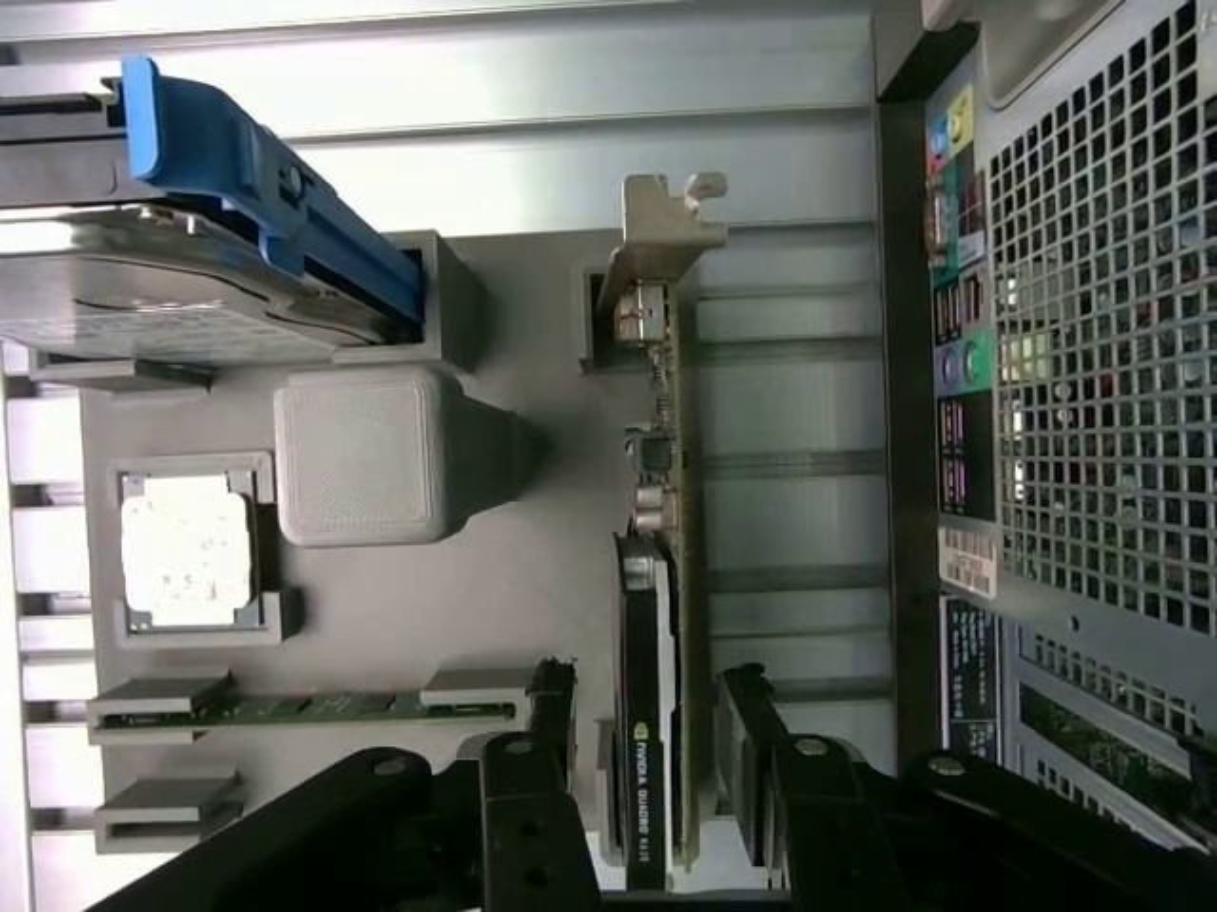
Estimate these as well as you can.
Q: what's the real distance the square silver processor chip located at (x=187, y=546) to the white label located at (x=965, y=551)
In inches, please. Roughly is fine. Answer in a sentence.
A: Going straight from the square silver processor chip located at (x=187, y=546) to the white label located at (x=965, y=551) covers 10 inches.
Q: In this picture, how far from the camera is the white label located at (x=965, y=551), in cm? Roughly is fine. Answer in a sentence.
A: Looking through the camera, the white label located at (x=965, y=551) is about 22 centimetres away.
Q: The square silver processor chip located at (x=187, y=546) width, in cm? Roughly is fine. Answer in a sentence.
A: The true width of the square silver processor chip located at (x=187, y=546) is 4 centimetres.
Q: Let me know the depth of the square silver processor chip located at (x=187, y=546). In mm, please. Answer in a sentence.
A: The camera is separated from the square silver processor chip located at (x=187, y=546) by 247 millimetres.
